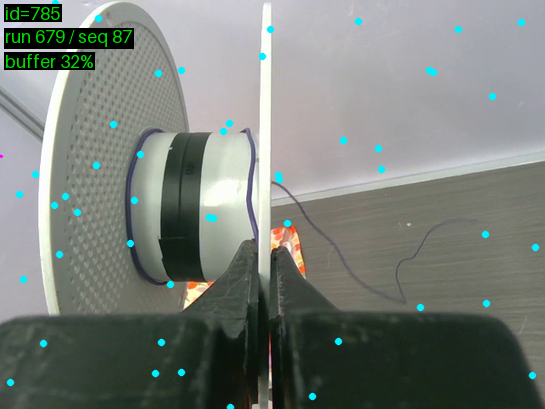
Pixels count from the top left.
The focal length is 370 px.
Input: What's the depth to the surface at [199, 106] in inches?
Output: 30.5in.
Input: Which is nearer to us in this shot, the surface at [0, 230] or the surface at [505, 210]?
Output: The surface at [505, 210].
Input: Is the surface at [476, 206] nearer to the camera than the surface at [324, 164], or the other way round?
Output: The surface at [476, 206].
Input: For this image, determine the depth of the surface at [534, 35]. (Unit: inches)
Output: 21.8in.
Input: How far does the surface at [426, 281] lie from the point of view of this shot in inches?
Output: 25.6in.
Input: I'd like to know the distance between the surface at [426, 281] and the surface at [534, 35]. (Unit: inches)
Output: 16.7in.
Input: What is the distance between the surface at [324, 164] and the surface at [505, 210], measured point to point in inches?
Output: 14.5in.
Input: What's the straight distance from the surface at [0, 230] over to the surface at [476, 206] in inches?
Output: 38.7in.
